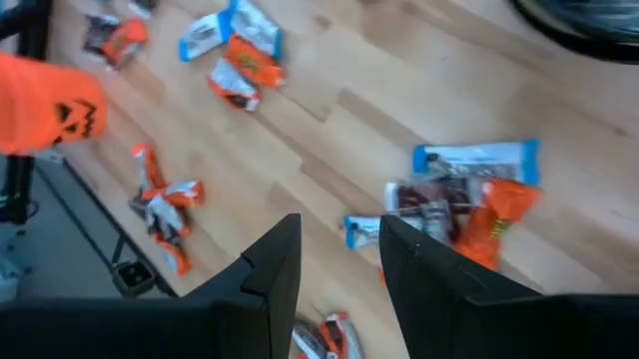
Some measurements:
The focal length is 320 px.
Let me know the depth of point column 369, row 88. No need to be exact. Somewhere near 30 centimetres.
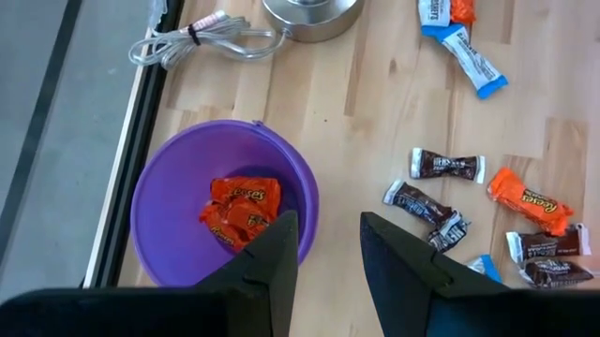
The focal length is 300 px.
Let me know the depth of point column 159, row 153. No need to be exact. Somewhere near 25 centimetres.
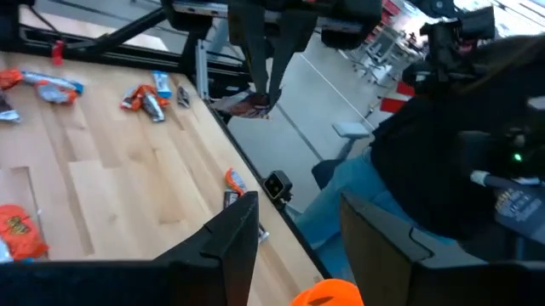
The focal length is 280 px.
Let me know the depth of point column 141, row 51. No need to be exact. Somewhere near 69 centimetres.
